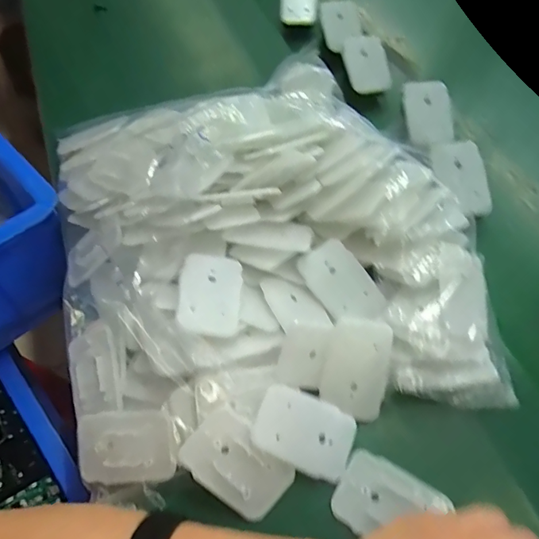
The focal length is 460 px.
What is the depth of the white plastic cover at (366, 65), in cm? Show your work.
Edge pixels: (360, 35), (373, 93)
Physical size ≈ 6.4 cm
Apparent size = √((373 − 360)² + (93 − 35)²) = 59 px
Distance = focal length × physical size ÷ apparent size = 460 × 6.4 ÷ 59 = 49.9 cm
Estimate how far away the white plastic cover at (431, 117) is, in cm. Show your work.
Edge pixels: (428, 81), (428, 147)
Physical size ≈ 6.5 cm
Apparent size = 147 − 81 = 66 px
Distance = focal length × physical size ÷ apparent size = 460 × 6.5 ÷ 66 = 45.3 cm
